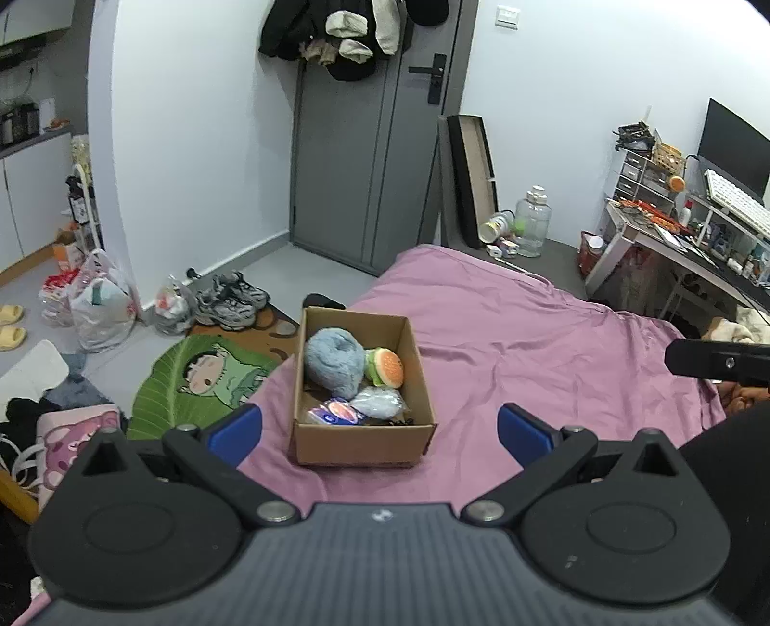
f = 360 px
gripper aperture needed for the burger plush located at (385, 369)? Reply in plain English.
Around 5.5 centimetres across.

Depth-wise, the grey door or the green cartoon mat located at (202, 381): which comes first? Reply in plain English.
The green cartoon mat, I think.

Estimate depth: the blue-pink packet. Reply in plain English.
The camera is 43.8 centimetres from the blue-pink packet.

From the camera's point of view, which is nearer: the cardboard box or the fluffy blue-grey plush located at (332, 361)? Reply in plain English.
The nearer one is the cardboard box.

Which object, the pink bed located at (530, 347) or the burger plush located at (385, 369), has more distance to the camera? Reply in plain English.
It's the pink bed.

